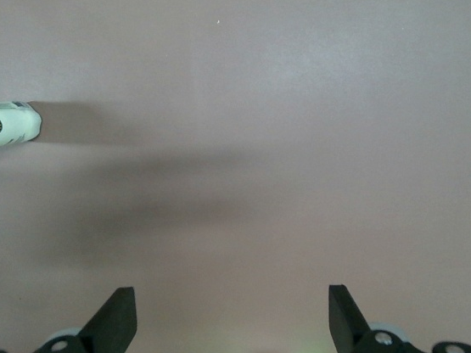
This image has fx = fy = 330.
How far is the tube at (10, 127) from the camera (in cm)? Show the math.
Physical size ~ 6.9 cm
Opposite edges: (10, 102), (11, 143)
Size in the image = sqrt((11 - 10)**2 + (143 - 102)**2) = 41 px
Distance = focal length * physical size / size in the image = 330 * 6.9 / 41 = 55.5 cm
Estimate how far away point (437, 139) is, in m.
0.592
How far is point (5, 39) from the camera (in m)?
0.576
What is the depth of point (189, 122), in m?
0.598
